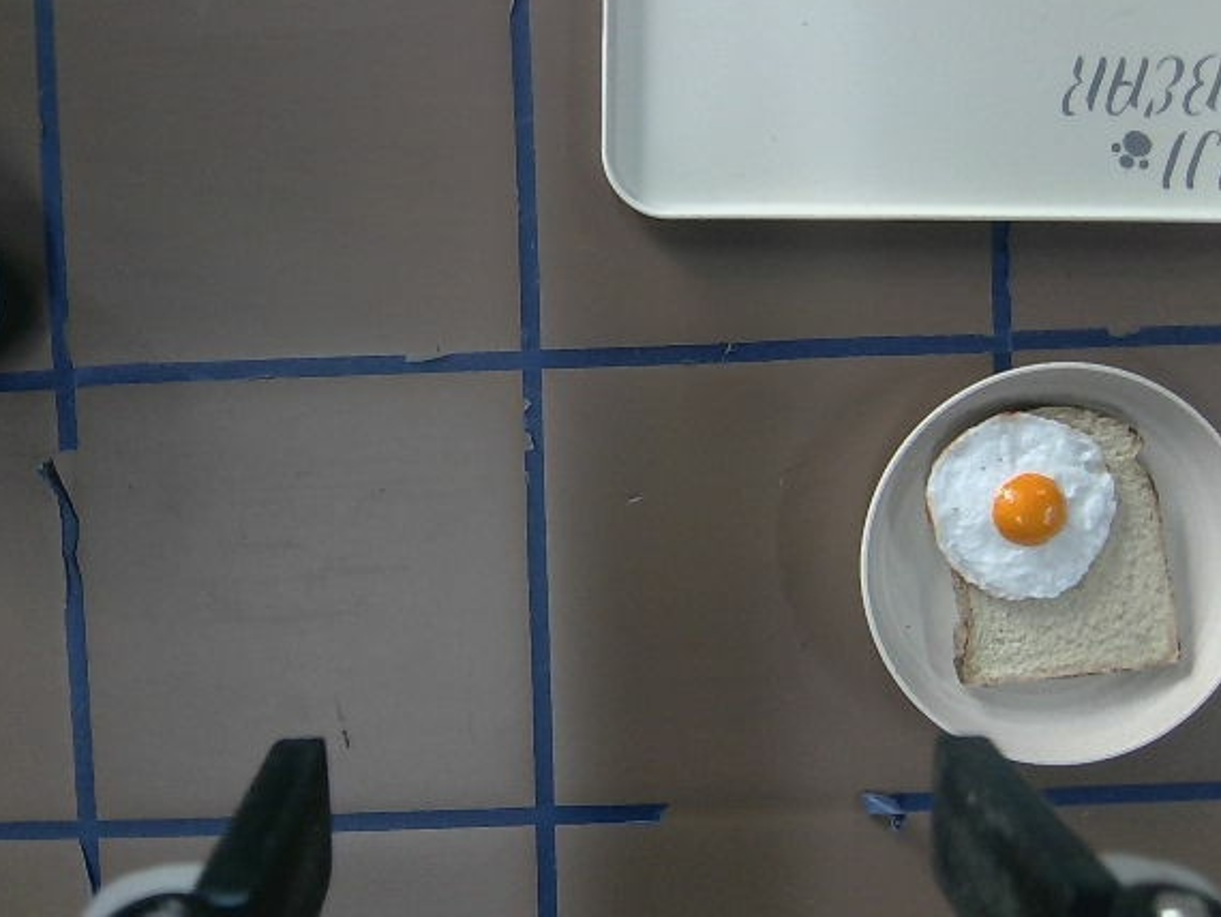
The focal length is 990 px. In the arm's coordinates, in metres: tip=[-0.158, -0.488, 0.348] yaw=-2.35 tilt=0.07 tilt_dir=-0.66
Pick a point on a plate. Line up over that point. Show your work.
Plate: at (1089, 718)
Going straight down, the gripper lands at: (576, 490)
Offset right in the image ≈ 0.259 m
Offset up in the image ≈ -0.118 m
Image right, in the arm's axes = (cos(yaw), sin(yaw)) = (cos(-2.35), sin(-2.35)) = (-0.703, -0.711)
Image up, in the arm's axes = (-sin(yaw), cos(yaw)) = (0.711, -0.703)
Move = offset right · image right + offset up · image up = 0.259 · (-0.703, -0.711) + (-0.118) · (0.711, -0.703) = (-0.266, -0.101) m
New position = tip + move = (-0.158, -0.488) + (-0.266, -0.101) = (-0.424, -0.589) m
Length of the move = √((-0.266)² + (-0.101)²) = 0.285 m
Lined up before moving (within 0.02 m)? 0.285 ≥ 0.02, so no
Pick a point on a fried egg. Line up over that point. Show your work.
Fried egg: at (1018, 489)
Going straight down, the gripper lands at: (576, 490)
Offset right in the image ≈ 0.212 m
Offset up in the image ≈ 0.003 m
Image right, in the arm's axes = (cos(yaw), sin(yaw)) = (cos(-2.35), sin(-2.35)) = (-0.703, -0.711)
Image up, in the arm's axes = (-sin(yaw), cos(yaw)) = (0.711, -0.703)
Move = offset right · image right + offset up · image up = 0.212 · (-0.703, -0.711) + 0.003 · (0.711, -0.703) = (-0.147, -0.153) m
New position = tip + move = (-0.158, -0.488) + (-0.147, -0.153) = (-0.305, -0.641) m
Length of the move = √((-0.147)² + (-0.153)²) = 0.212 m
Lined up before moving (within 0.02 m)? 0.212 ≥ 0.02, so no
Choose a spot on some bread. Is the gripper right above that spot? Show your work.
Bread: at (1112, 622)
Going straight down, the gripper lands at: (576, 490)
Offset right in the image ≈ 0.268 m
Offset up in the image ≈ -0.066 m
Image right, in the arm's axes = (cos(yaw), sin(yaw)) = (cos(-2.35), sin(-2.35)) = (-0.703, -0.711)
Image up, in the arm's axes = (-sin(yaw), cos(yaw)) = (0.711, -0.703)
Move = offset right · image right + offset up · image up = 0.268 · (-0.703, -0.711) + (-0.066) · (0.711, -0.703) = (-0.235, -0.144) m
New position = tip + move = (-0.158, -0.488) + (-0.235, -0.144) = (-0.393, -0.632) m
Length of the move = √((-0.235)² + (-0.144)²) = 0.276 m
Lined up (within 0.02 m)? 0.276 ≥ 0.02, so no
